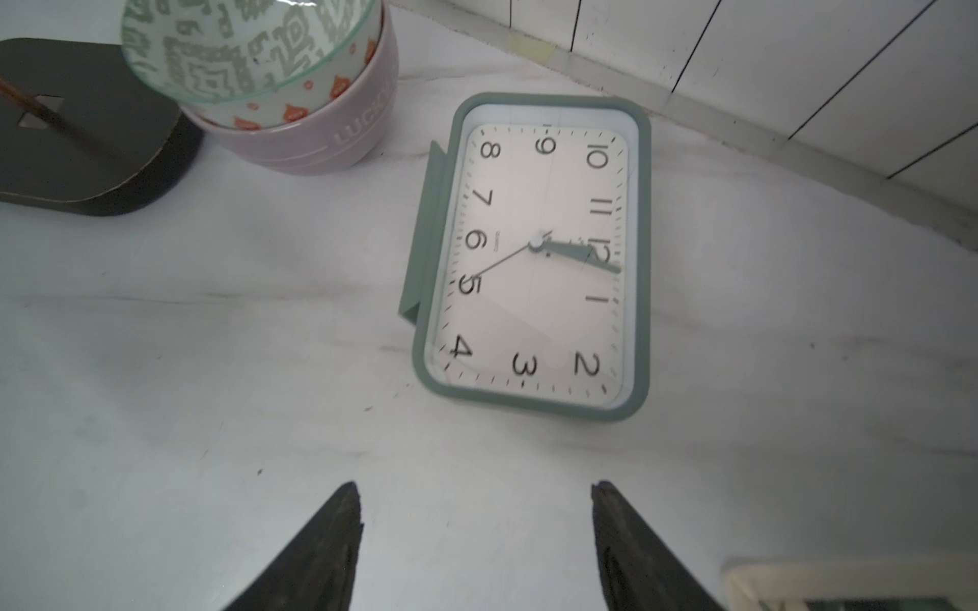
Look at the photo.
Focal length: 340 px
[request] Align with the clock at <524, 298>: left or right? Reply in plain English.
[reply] It's right for the clock at <524, 298>.
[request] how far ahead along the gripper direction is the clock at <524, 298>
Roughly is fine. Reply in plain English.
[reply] 8 centimeters.
